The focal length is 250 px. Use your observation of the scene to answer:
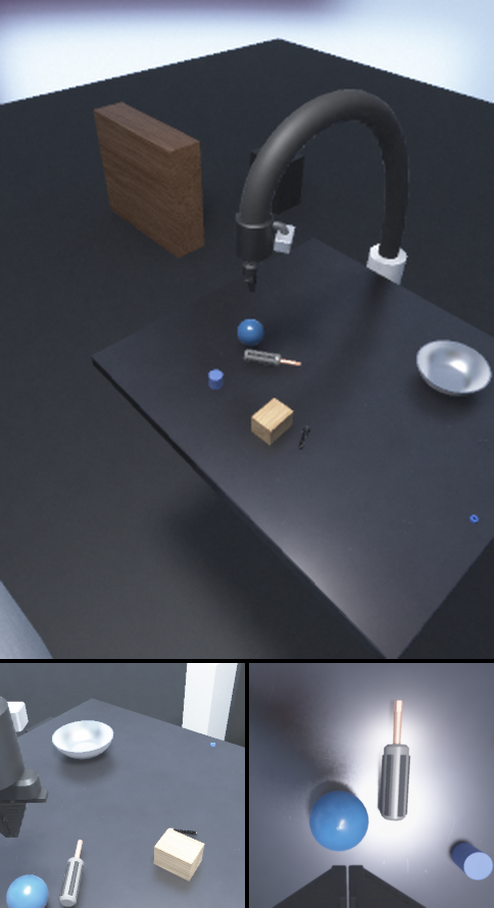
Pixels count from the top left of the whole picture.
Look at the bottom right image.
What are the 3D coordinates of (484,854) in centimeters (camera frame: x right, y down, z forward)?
(10.2, 6.3, 24.0)

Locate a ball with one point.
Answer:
(339, 821)

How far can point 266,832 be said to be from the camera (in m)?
0.244

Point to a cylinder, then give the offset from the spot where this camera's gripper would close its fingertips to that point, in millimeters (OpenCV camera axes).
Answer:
[472,861], offset (102, 30, 131)

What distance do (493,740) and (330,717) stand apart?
0.532 ft

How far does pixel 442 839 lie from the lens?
264 millimetres

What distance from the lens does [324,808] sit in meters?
0.202

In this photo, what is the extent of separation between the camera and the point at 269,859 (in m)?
0.247

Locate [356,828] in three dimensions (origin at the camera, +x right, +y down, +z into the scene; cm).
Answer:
(-1.3, 3.5, 20.3)

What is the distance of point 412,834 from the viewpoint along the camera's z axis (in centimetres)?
26.0

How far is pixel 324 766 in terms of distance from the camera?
0.244 metres

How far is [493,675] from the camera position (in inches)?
9.97

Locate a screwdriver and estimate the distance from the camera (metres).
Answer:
[395,773], 0.227 metres

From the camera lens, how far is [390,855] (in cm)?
26.0
